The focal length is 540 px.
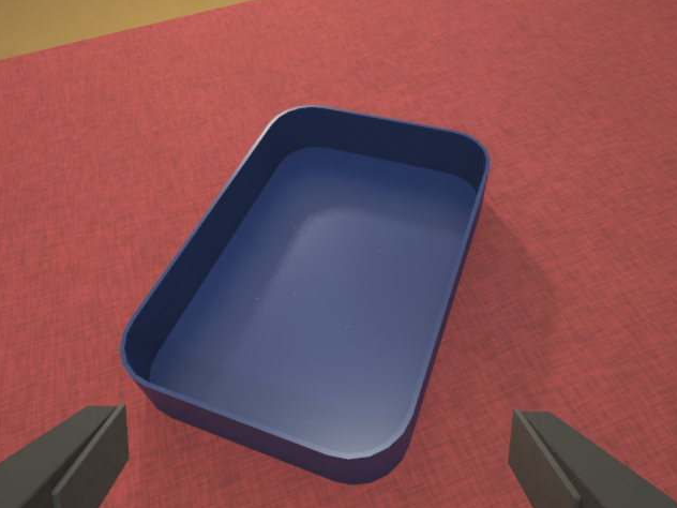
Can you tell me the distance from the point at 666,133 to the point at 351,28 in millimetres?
282

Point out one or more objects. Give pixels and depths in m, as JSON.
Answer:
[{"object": "tray", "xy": [316, 292], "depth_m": 0.319}]

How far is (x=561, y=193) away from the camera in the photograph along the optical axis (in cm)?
35.9

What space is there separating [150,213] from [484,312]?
9.11 inches

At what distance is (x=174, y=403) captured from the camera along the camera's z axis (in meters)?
0.254

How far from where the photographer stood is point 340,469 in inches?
9.36

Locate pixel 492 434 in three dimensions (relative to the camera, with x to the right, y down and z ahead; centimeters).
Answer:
(7.5, 8.8, 26.3)

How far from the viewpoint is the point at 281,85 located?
0.456 metres

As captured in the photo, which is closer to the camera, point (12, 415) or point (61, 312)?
point (12, 415)

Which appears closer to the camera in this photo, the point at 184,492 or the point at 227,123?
the point at 184,492

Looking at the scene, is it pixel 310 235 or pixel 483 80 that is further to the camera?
pixel 483 80

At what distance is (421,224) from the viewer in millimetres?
346

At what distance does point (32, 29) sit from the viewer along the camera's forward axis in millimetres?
1796

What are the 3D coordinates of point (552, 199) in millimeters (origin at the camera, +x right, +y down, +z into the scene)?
(141, -36, 356)

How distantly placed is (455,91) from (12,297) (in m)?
0.352

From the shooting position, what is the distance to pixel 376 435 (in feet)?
0.865

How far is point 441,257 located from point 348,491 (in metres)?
0.145

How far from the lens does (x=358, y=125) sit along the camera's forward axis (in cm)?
37.1
